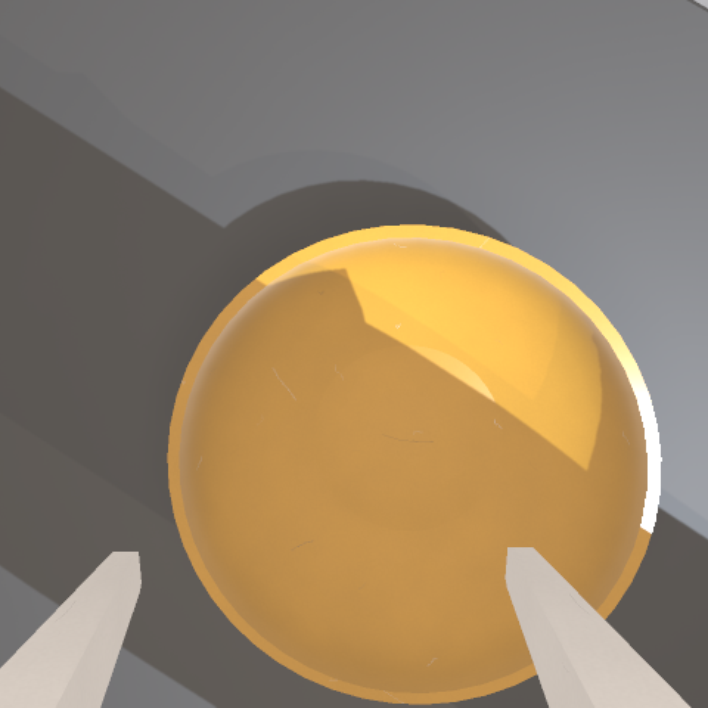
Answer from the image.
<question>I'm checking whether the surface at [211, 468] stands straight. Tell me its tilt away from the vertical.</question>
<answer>around 29°</answer>
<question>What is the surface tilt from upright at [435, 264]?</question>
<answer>around 36°</answer>
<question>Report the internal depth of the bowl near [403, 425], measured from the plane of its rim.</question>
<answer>around 1.7 inches</answer>
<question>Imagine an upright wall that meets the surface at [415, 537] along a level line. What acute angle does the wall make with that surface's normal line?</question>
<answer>around 26°</answer>
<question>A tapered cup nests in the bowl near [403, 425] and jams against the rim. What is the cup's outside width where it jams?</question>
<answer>around 5.4 inches</answer>
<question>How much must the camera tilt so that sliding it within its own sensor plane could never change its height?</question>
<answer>around 8°</answer>
